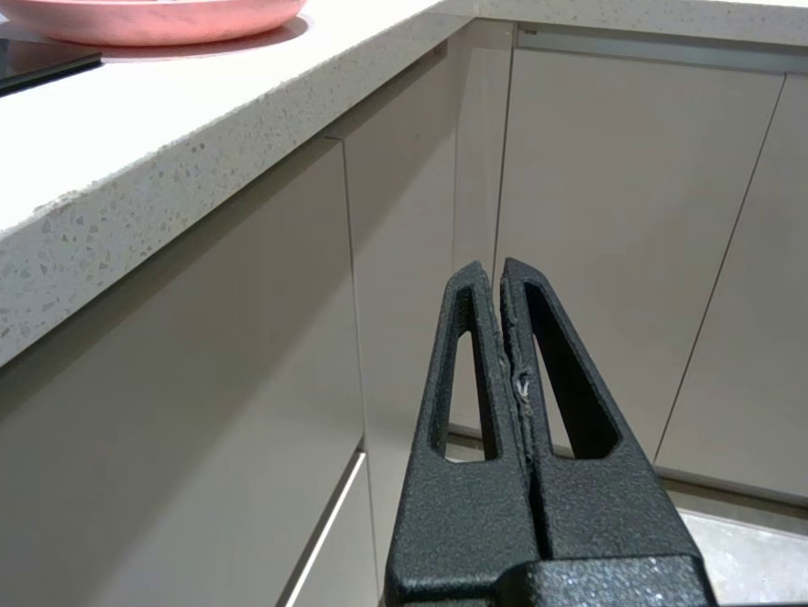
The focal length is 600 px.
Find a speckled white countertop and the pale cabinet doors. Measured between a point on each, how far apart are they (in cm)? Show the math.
Speckled white countertop: at (46, 203), depth ≈ 18.2 cm
Pale cabinet doors: at (624, 247), depth ≈ 82.5 cm
Offset in the image plane ≈ 37.3 cm
Depth offset = 82.5 − 18.2 = 64.3 cm
Distance = √(offset in the image plane² + depth offset²) = √(37.3² + 64.3²) = 74.3 cm
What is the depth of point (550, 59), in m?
0.70
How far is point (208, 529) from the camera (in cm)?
35.0
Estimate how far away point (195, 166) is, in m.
0.24
